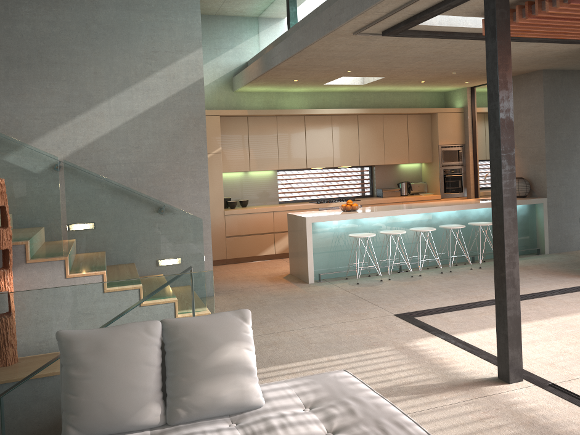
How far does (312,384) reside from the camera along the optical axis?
312 centimetres

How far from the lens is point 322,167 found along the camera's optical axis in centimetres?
986

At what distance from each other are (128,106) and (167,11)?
4.17ft

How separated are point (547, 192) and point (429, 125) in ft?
8.79

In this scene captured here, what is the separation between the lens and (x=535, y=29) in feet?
16.0

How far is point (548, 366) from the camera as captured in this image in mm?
4252

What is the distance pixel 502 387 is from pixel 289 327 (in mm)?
2222

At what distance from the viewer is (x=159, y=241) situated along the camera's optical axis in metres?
5.45

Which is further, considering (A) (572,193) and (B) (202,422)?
(A) (572,193)

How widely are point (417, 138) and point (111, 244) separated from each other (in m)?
6.81

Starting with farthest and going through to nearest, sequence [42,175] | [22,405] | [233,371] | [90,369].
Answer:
[42,175]
[22,405]
[233,371]
[90,369]

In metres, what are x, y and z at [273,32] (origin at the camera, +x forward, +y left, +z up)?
(8.79, 0.27, 3.05)

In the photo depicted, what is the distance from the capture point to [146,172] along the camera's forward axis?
6.63 meters

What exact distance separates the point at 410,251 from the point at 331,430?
547cm

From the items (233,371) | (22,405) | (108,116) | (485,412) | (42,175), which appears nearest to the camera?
(233,371)

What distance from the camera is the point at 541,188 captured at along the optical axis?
873 cm

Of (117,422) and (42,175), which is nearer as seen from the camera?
(117,422)

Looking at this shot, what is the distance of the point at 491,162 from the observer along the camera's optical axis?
12.7 ft

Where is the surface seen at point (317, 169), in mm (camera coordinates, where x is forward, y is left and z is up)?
(10321, -517, 922)

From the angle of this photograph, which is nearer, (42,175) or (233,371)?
(233,371)

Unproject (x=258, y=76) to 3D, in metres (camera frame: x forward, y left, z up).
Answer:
(7.96, 0.47, 2.10)

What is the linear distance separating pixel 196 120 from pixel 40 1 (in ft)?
7.21

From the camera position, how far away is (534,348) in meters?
4.66
